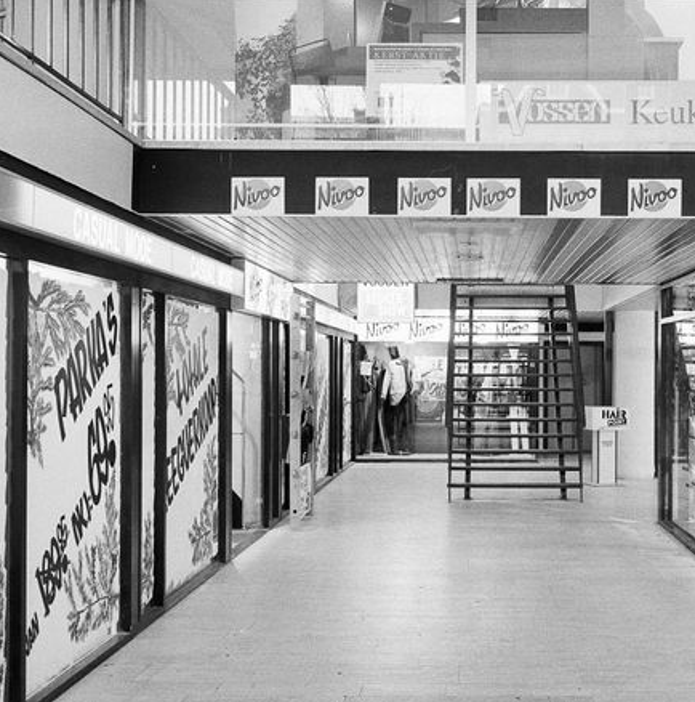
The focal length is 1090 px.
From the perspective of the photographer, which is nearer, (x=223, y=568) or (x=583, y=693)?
(x=583, y=693)

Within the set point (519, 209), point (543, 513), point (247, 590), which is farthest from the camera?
point (543, 513)

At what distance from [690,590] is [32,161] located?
5.31m

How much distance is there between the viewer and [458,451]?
14.0m

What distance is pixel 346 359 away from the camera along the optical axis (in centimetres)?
1709

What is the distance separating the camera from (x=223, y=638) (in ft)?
21.4

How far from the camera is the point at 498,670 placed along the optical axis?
5.69 metres

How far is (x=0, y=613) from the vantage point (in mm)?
4933

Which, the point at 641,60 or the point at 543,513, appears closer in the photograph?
the point at 641,60

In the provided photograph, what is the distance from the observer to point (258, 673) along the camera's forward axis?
576 cm

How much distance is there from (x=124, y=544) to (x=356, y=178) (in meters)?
2.51

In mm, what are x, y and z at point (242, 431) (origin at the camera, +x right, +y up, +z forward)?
(-899, -714, 9792)

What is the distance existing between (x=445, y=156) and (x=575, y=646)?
9.59 feet

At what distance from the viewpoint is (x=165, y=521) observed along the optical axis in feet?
24.0

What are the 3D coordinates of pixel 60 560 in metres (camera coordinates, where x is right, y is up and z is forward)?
(-1.41, -1.04, 5.62)

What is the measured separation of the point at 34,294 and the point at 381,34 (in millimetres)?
2637

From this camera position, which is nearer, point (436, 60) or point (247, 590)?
point (436, 60)

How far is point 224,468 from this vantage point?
342 inches

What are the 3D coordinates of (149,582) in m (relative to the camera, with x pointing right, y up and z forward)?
(-1.23, -1.47, 7.09)

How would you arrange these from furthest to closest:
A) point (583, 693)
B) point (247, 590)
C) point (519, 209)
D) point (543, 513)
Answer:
point (543, 513), point (247, 590), point (519, 209), point (583, 693)

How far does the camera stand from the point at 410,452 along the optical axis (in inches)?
735

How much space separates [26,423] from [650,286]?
28.0 ft

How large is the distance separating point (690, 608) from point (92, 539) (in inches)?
151
